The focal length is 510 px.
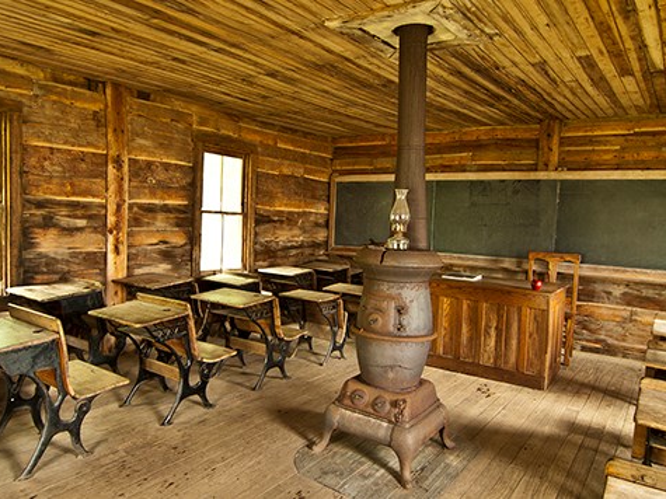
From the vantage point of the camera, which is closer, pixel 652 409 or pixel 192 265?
pixel 652 409

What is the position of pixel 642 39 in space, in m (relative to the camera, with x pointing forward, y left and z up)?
(3.27, -1.93, 1.31)

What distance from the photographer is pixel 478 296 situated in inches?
181

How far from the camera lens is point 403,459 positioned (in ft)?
9.02

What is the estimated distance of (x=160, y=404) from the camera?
12.0ft

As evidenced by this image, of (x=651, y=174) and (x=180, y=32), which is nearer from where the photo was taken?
(x=180, y=32)

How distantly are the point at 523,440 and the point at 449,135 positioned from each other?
4.20 metres

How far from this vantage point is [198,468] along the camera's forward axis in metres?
2.82

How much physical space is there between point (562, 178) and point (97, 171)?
494cm

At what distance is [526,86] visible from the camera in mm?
4476

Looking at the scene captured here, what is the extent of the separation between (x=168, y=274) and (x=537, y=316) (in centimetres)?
354

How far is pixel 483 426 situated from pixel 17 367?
295cm

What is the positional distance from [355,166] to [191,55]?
3835 millimetres

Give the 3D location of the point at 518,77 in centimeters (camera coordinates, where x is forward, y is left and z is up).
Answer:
(422, -151, 140)

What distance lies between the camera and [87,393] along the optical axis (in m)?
2.79

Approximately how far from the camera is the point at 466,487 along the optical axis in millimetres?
2787

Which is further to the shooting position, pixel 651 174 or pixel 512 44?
pixel 651 174

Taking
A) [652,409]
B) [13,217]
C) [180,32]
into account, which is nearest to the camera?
[652,409]

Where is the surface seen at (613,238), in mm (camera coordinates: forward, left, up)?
(5666, -3035, 114)

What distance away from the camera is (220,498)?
255 cm

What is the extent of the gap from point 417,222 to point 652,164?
12.8 ft

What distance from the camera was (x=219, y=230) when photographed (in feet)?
19.3

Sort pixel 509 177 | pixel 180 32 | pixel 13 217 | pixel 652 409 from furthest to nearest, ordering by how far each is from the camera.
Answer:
pixel 509 177 → pixel 13 217 → pixel 180 32 → pixel 652 409
